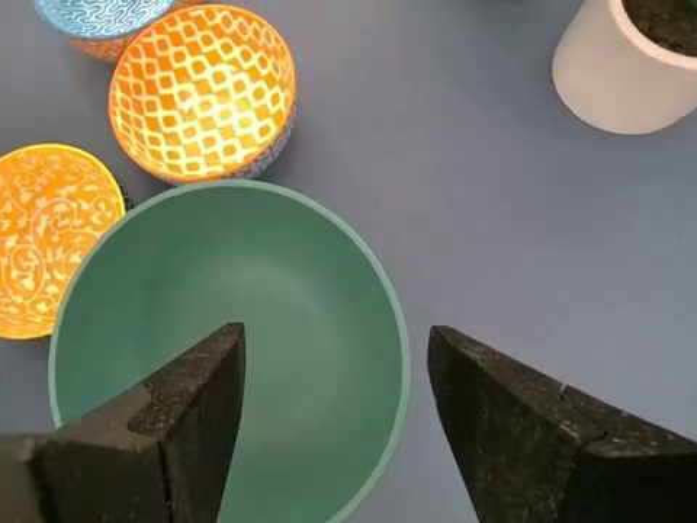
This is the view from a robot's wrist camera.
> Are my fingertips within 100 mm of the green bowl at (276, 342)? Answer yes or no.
no
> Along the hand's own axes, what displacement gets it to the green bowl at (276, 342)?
left by 20 mm / down by 69 mm / forward by 119 mm
